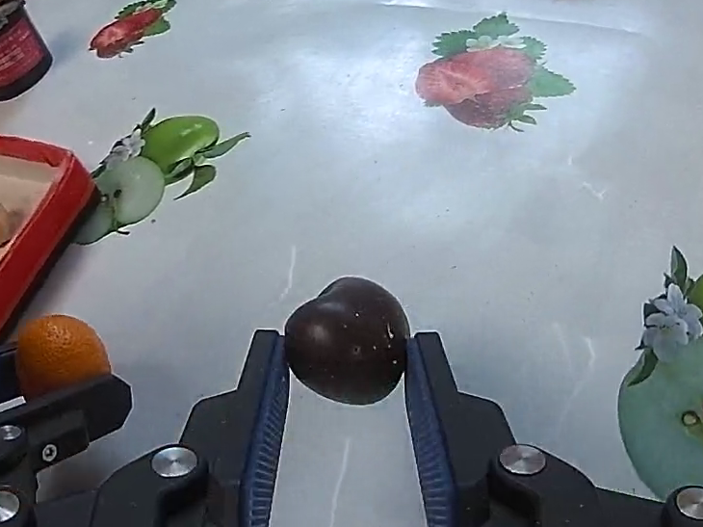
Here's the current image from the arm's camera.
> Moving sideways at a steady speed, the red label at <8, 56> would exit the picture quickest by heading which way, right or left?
left
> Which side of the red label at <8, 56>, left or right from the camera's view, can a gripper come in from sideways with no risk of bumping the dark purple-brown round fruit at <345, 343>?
left
